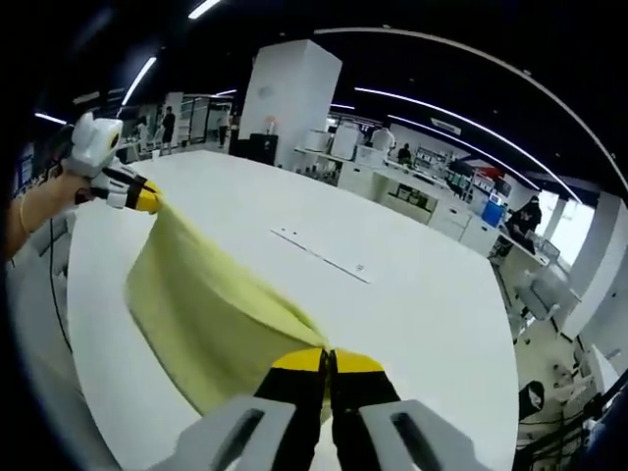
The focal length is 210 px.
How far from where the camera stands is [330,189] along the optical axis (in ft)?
3.294

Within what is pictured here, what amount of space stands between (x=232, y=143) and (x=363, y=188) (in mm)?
2158

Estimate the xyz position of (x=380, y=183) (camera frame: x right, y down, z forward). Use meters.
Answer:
(0.727, -0.912, 2.513)

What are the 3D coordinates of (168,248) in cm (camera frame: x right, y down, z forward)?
(-16.5, -0.5, 17.5)

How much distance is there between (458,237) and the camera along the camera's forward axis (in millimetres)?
1912

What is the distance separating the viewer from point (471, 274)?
0.599m

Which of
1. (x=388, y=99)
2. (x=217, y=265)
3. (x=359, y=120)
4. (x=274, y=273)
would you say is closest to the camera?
(x=217, y=265)

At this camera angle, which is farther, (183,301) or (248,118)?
(248,118)

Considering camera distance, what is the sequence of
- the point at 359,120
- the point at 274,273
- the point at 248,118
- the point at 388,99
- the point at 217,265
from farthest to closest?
the point at 359,120 > the point at 388,99 > the point at 248,118 > the point at 274,273 > the point at 217,265

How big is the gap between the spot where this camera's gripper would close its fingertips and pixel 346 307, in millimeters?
245

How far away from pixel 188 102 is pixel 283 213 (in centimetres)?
635.5

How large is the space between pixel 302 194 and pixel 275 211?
236 millimetres

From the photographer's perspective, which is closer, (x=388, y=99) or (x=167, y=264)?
(x=167, y=264)

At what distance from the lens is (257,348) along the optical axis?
12.9 cm

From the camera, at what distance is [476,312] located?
0.424 meters

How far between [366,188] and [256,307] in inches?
90.68

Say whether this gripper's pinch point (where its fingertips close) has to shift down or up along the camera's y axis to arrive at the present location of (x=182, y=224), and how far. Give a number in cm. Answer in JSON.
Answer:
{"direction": "up", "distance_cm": 8.6}

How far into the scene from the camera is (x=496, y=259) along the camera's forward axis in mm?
2747

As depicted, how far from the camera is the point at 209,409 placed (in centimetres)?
14.1

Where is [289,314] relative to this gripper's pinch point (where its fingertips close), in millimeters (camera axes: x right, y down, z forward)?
(-34, -14, 8)

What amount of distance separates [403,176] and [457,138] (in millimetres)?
4292

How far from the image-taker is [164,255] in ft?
0.574

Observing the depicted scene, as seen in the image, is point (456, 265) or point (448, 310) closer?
point (448, 310)

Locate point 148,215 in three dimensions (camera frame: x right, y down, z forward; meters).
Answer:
(-0.542, -0.118, 0.464)

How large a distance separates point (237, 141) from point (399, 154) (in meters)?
4.132

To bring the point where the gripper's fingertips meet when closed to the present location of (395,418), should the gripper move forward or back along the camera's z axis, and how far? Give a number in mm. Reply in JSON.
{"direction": "back", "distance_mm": 79}

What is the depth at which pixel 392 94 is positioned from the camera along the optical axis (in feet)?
12.062
